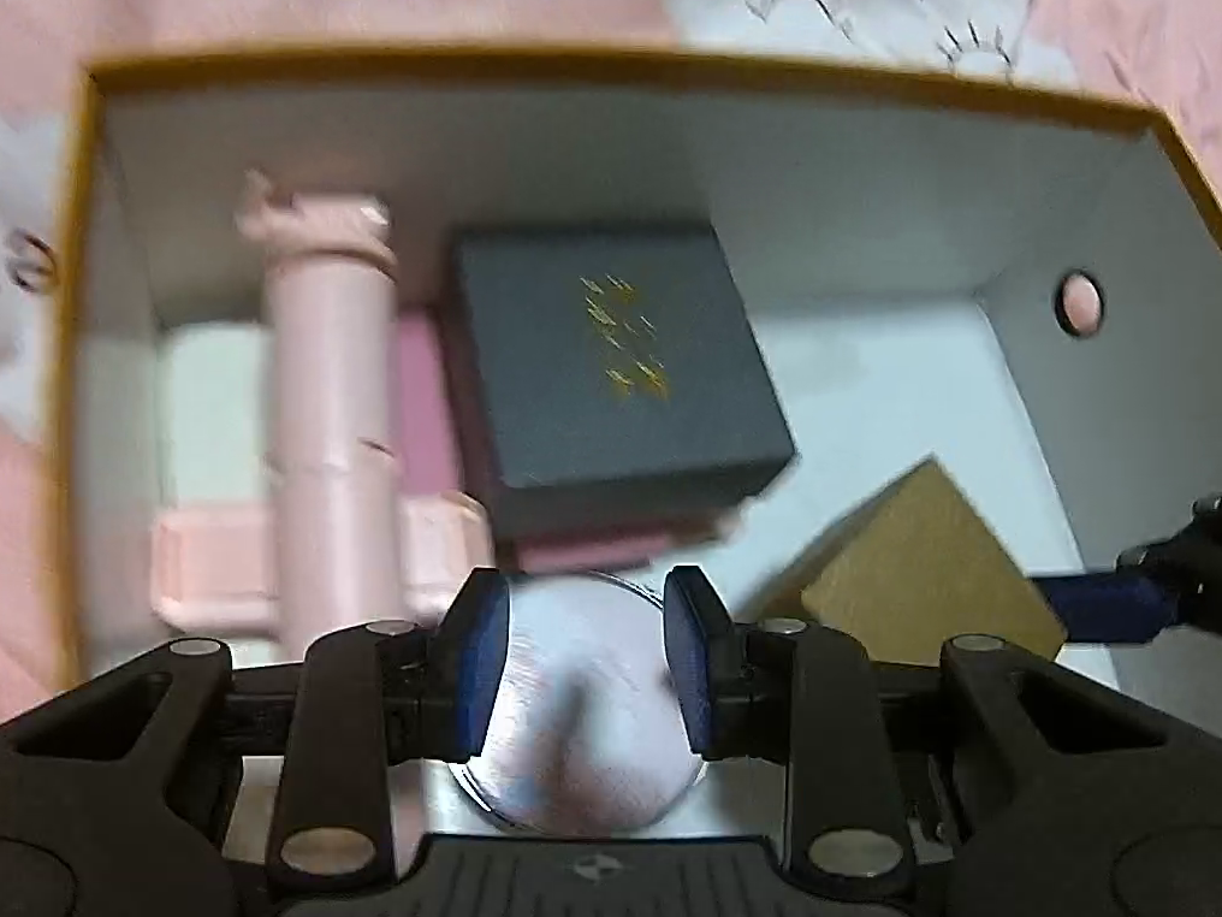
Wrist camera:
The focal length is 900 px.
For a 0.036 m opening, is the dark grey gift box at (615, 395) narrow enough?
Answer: no
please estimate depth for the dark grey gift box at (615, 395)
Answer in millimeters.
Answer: Looks like 210 mm.
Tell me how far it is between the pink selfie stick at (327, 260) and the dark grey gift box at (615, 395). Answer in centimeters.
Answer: Best guess: 7.3 cm.
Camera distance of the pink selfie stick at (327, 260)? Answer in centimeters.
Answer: Somewhere near 18.5 cm.
